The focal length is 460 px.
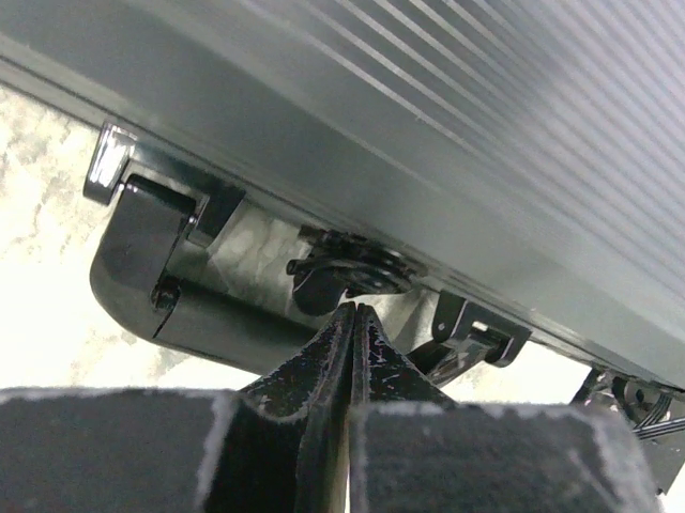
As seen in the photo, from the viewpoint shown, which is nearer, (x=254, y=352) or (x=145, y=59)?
(x=145, y=59)

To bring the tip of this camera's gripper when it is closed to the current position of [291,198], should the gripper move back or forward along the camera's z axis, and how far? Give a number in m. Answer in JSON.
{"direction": "back", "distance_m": 0.041}

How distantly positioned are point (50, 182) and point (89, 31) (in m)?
0.097

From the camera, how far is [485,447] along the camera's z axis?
0.031 meters

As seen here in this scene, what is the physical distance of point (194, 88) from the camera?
8.0 centimetres

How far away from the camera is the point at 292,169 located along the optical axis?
3.58 inches

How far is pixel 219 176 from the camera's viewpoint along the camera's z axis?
0.122m

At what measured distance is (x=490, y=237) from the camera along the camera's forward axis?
4.14 inches

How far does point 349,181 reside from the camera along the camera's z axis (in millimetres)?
93

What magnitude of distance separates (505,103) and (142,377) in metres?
0.150

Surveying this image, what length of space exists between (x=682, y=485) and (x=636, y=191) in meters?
0.318

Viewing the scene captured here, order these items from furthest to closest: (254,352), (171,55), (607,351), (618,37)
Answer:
(254,352)
(607,351)
(618,37)
(171,55)

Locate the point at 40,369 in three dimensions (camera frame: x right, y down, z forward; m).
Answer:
(-0.099, 0.037, 0.157)

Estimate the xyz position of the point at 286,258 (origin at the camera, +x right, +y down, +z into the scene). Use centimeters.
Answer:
(-2.2, 0.1, 18.7)

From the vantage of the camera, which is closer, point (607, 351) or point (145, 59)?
point (145, 59)

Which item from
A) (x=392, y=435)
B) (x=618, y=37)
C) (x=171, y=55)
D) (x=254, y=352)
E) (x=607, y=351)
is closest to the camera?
(x=392, y=435)

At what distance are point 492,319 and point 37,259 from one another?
0.510 ft

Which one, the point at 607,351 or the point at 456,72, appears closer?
the point at 456,72

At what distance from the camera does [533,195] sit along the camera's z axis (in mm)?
108

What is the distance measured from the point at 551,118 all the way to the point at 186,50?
8.2 cm

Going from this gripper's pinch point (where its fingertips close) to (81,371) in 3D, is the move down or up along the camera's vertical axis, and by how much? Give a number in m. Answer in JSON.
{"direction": "down", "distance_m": 0.021}

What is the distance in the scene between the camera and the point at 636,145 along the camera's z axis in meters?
0.122

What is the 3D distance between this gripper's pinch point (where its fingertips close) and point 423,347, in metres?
0.050

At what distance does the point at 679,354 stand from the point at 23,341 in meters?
0.213

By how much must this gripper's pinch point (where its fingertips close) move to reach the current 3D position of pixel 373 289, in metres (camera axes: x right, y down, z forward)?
(0.005, -0.008, -0.005)

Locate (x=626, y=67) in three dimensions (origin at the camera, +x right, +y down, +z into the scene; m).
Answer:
(0.076, -0.051, 0.118)

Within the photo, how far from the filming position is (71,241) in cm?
15.7
